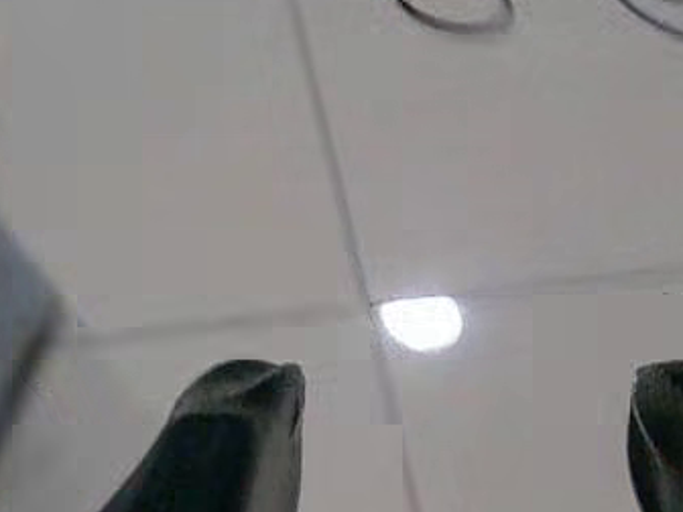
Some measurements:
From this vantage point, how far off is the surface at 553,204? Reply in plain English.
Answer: The depth of the surface at 553,204 is 81.4 cm.
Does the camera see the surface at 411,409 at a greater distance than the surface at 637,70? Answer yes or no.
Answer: No
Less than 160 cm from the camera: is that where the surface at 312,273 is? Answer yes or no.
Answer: Yes
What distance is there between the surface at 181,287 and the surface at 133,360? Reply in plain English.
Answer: From the surface at 181,287 to the surface at 133,360 it is 8.0 cm.
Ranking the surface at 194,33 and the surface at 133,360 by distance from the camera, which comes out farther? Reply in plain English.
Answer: Of the surface at 194,33 and the surface at 133,360, the one farther from the camera is the surface at 194,33.
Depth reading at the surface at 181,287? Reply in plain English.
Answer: The distance from the camera to the surface at 181,287 is 72.1 cm.
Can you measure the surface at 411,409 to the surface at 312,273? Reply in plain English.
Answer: Taking depth into account, the surface at 411,409 and the surface at 312,273 are 15.5 cm apart.
